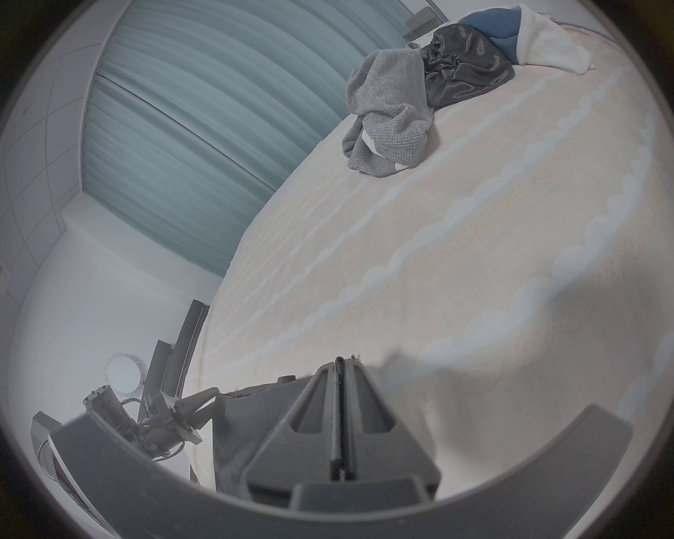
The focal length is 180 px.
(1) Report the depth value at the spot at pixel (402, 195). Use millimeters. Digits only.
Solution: 168
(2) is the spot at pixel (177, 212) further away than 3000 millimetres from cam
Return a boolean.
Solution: False
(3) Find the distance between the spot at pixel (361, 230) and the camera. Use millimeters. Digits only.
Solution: 192
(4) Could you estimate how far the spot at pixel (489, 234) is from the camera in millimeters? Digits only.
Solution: 91
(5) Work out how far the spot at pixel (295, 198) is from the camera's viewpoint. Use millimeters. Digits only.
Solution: 512
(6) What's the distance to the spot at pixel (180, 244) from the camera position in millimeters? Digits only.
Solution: 1810
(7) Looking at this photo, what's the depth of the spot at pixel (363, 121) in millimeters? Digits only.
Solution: 197
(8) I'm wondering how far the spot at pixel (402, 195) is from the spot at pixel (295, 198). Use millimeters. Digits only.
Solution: 415
